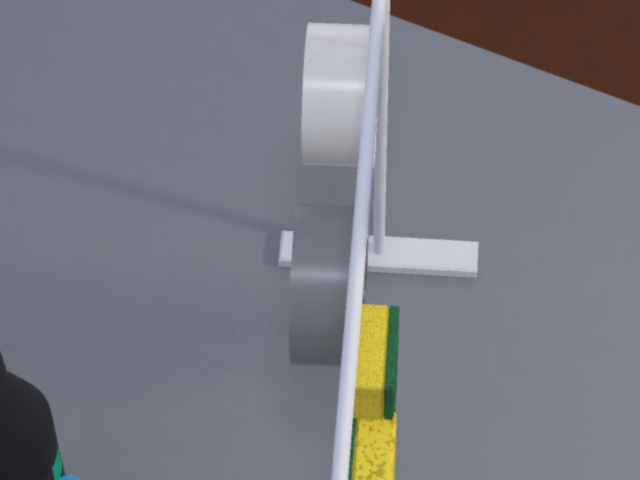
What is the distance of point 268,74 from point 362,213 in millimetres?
578

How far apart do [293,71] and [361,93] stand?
0.453 meters

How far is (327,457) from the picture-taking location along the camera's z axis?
1.679 meters

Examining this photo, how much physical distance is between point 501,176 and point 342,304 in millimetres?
427

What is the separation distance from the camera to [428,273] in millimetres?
1769

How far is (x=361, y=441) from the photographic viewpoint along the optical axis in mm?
1301

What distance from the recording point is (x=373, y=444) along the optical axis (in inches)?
51.18

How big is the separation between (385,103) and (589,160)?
0.947ft

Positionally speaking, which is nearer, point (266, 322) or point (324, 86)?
point (324, 86)

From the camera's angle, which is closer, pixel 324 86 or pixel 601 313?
pixel 324 86

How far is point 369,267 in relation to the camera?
1769 mm

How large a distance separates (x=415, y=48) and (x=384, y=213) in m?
0.235

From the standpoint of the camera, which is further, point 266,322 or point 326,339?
point 266,322

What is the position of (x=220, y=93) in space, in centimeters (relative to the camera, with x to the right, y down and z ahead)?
(-8.5, -12.5, 188.3)

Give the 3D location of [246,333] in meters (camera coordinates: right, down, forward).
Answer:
(-0.058, 0.074, 1.744)

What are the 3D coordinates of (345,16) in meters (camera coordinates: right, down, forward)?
(0.022, -0.196, 1.931)

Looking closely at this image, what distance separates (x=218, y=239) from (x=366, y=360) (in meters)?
0.521

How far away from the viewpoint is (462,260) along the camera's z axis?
5.797ft

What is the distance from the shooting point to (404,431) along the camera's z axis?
66.58 inches

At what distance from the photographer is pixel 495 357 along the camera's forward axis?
5.670ft

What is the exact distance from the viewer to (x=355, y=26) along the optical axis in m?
1.481
